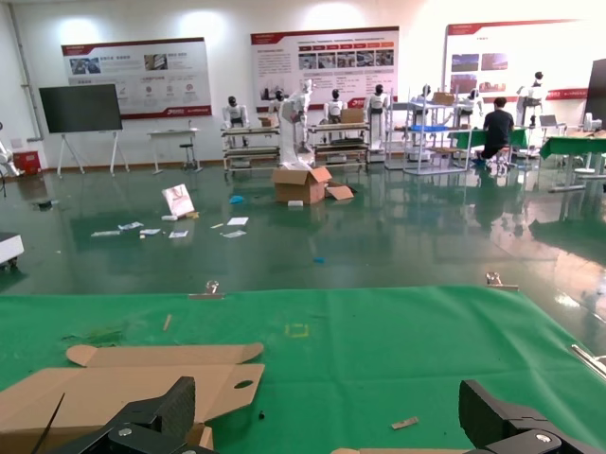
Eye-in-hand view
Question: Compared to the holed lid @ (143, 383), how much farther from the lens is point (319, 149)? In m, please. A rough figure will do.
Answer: Approximately 6.0 m.

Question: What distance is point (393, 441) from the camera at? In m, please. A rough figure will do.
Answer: Looks like 0.4 m.

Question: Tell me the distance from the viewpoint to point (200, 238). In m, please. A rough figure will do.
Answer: 3.7 m.

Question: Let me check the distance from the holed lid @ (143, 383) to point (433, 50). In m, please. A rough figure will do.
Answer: About 7.6 m, straight-line.

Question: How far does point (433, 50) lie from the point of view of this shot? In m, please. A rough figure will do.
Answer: 6.8 m.

